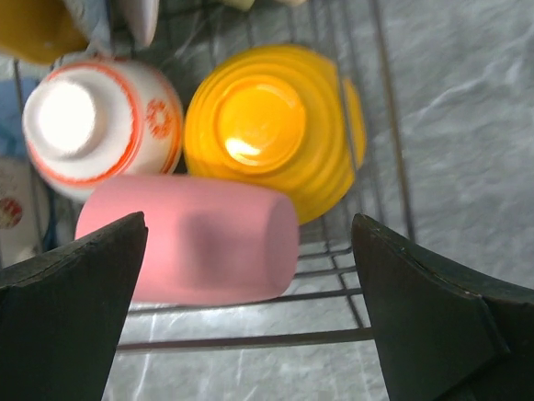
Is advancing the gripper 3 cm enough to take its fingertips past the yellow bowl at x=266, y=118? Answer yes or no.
No

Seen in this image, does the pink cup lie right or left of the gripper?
Left

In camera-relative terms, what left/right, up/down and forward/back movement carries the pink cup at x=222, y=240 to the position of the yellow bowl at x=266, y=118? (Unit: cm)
2.0 cm right, 6.2 cm up, 3.9 cm forward

